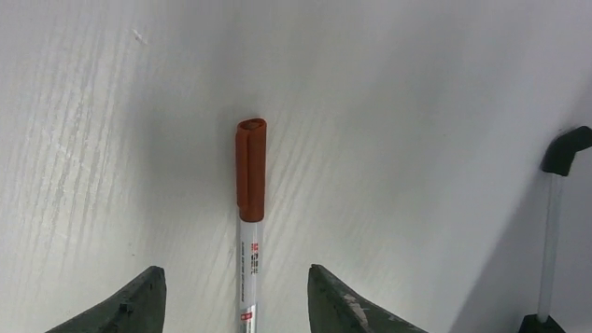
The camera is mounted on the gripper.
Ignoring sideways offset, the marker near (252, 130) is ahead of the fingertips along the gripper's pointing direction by 50 mm.
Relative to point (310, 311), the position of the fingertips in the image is higher.
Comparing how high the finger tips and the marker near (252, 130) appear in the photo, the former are lower.
